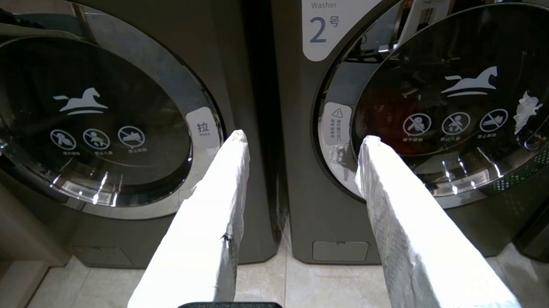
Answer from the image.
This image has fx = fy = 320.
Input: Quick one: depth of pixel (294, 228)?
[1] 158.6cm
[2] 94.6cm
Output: [2]
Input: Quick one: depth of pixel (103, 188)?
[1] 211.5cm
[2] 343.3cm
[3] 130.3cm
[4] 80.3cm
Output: [4]
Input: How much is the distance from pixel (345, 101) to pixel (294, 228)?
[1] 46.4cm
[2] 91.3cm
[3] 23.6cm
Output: [1]
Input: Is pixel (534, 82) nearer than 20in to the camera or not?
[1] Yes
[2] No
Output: [2]
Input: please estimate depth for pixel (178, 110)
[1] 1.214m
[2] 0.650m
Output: [2]
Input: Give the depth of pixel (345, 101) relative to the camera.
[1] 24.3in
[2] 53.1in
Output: [1]
